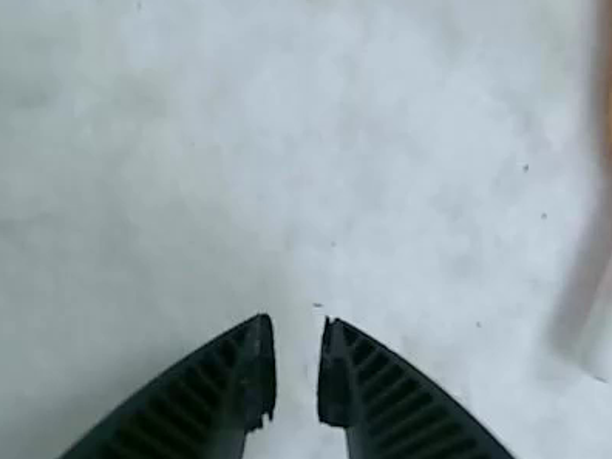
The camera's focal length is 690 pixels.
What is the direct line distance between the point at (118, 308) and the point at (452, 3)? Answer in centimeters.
Around 11.4 cm.

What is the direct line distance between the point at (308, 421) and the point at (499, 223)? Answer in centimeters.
Around 7.1 cm.

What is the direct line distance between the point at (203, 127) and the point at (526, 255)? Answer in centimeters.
Around 8.9 cm.

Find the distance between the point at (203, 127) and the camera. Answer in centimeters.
Around 17.1 cm.

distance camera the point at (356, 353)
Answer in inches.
Around 4.9 in.

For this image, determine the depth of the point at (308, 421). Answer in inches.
Around 6.6 in.

